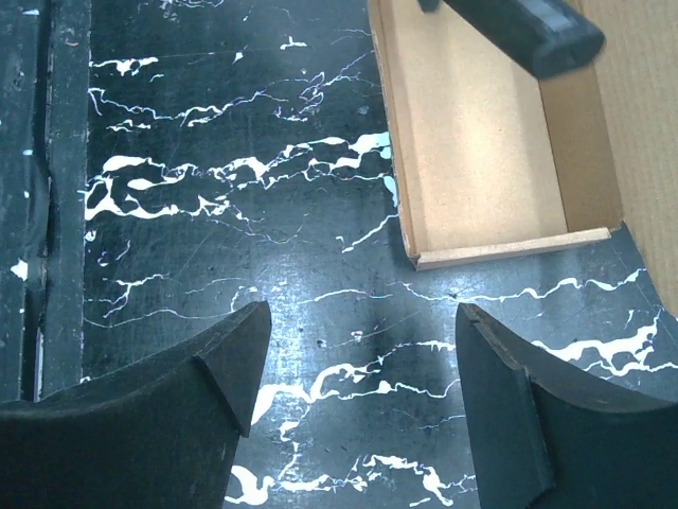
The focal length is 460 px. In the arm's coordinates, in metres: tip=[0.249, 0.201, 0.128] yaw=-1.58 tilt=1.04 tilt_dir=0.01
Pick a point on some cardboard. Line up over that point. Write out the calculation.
Cardboard: at (671, 142)
Where the gripper would land: (373, 323)
Offset right in the image ≈ 0.127 m
Offset up in the image ≈ 0.070 m
Image right, in the arm's axes = (cos(yaw), sin(yaw)) = (cos(-1.58), sin(-1.58)) = (-0.009, -1.000)
Image up, in the arm's axes = (-sin(yaw), cos(yaw)) = (1.000, -0.009)
Move = offset right * image right + offset up * image up = 0.127 * (-0.009, -1.000) + 0.070 * (1.000, -0.009) = (0.069, -0.128) m
New position = tip + move = (0.249, 0.201) + (0.069, -0.128) = (0.318, 0.073) m
Distance to move = sqrt(0.069^2 + (-0.128)^2) = 0.145 m
Already lined up (within 0.02 m)? 0.145 >= 0.02, so no
